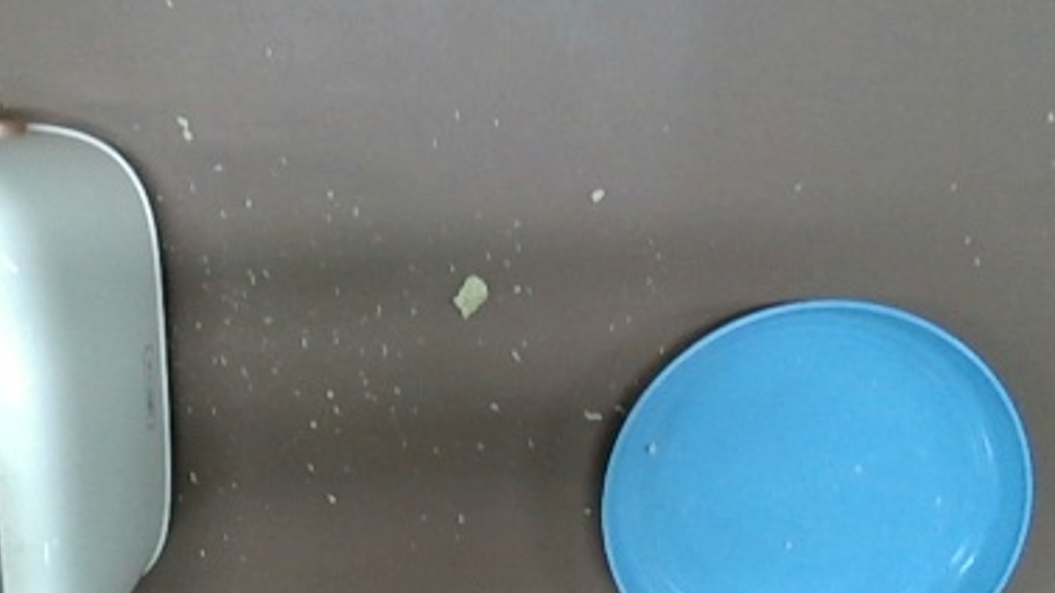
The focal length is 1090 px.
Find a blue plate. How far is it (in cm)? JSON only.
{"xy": [815, 516], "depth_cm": 52.3}
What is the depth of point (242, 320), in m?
0.524
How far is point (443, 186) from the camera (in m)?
0.506
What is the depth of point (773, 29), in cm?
48.3
